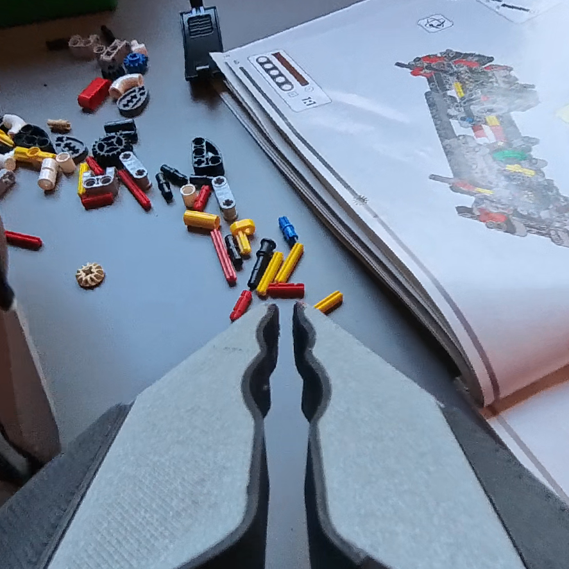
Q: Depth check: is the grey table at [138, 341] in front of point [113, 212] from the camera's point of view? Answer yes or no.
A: Yes.
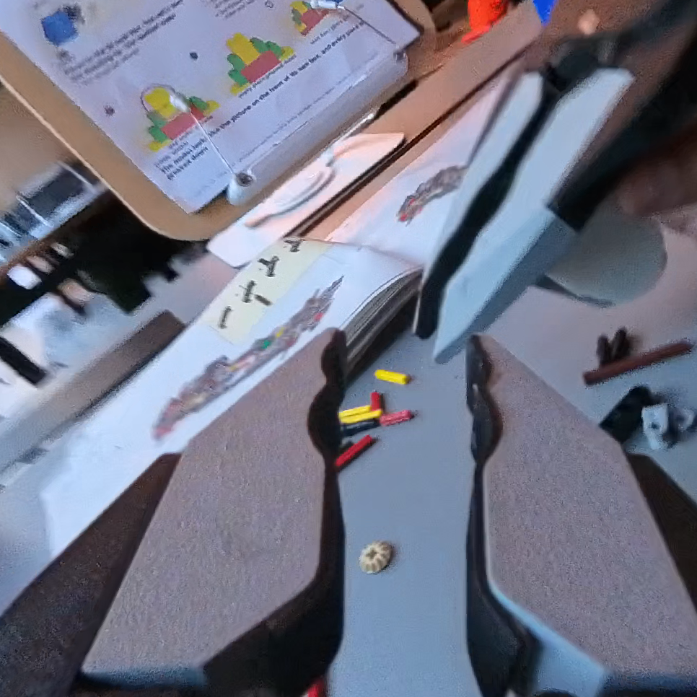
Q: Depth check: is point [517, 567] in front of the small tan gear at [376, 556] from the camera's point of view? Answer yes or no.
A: Yes.
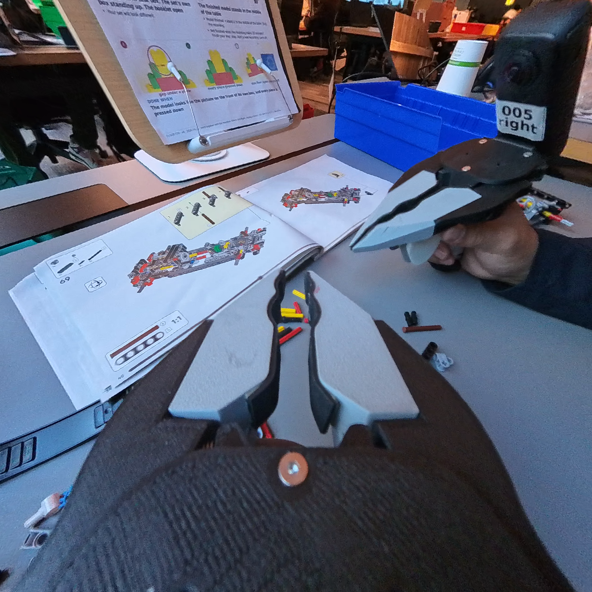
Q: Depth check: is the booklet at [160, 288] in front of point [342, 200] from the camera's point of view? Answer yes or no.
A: Yes.
